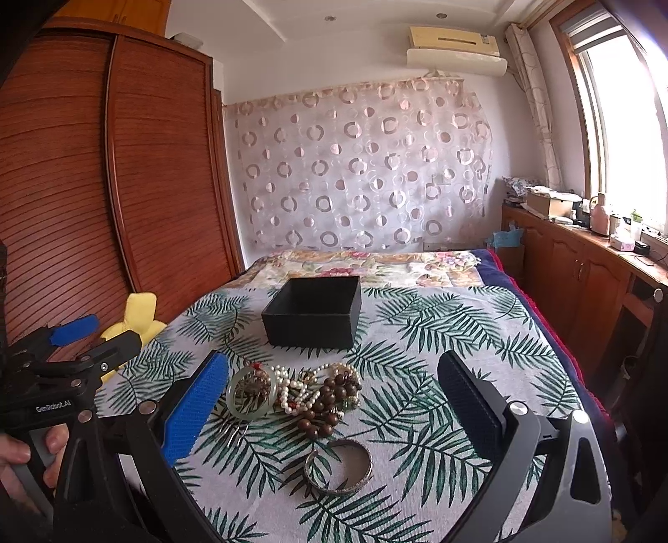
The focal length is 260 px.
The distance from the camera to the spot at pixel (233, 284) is 1.25 m.
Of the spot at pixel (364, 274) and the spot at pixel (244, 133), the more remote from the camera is the spot at pixel (244, 133).
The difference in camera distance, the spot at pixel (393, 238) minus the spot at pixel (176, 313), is 1.17 m.
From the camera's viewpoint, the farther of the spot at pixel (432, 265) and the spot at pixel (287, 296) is the spot at pixel (432, 265).
